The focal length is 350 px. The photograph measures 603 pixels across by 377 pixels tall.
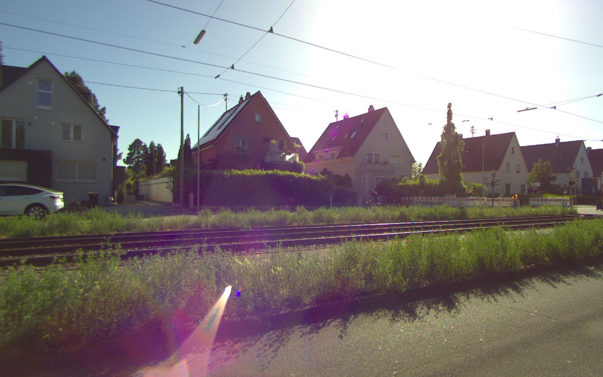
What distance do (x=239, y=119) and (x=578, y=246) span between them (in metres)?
27.5

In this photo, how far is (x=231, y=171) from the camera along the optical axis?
2510 centimetres

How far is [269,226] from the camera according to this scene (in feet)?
44.7

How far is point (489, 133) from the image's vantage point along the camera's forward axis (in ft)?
188

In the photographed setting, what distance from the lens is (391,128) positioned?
41.5 metres

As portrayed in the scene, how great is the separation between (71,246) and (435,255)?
9.20m

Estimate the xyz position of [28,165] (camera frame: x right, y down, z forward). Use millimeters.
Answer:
(-17797, -1443, 22397)

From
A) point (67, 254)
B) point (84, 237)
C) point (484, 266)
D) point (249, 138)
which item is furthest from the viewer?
point (249, 138)

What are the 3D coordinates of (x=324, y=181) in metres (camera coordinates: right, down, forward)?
(1.94, -0.59, 29.26)

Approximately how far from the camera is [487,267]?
604 cm

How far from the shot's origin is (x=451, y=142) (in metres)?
37.5

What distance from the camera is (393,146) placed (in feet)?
136

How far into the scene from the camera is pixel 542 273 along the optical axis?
639cm

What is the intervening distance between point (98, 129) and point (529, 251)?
2780 centimetres

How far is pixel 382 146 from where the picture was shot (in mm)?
40727

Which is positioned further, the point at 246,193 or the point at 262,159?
the point at 262,159

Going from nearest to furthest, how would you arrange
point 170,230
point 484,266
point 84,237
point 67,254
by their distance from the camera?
point 484,266
point 67,254
point 84,237
point 170,230

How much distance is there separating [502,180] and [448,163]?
22166mm

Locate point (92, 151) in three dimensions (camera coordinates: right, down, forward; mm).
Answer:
(-15499, -2627, 25532)

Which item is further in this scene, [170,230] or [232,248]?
[170,230]

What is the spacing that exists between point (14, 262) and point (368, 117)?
1488 inches

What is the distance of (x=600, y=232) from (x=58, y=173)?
2964 centimetres

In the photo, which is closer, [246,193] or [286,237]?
[286,237]
